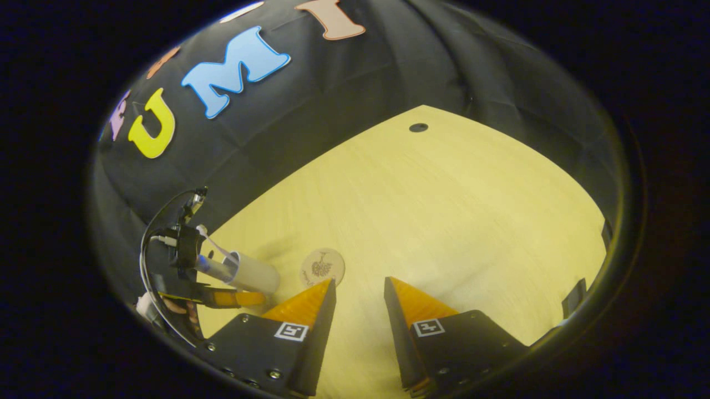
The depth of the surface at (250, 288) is 264 millimetres.
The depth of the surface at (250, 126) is 469 millimetres.
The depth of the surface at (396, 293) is 116 millimetres.
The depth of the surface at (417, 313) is 88 millimetres.
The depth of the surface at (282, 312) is 92 millimetres.
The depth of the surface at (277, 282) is 310 millimetres.
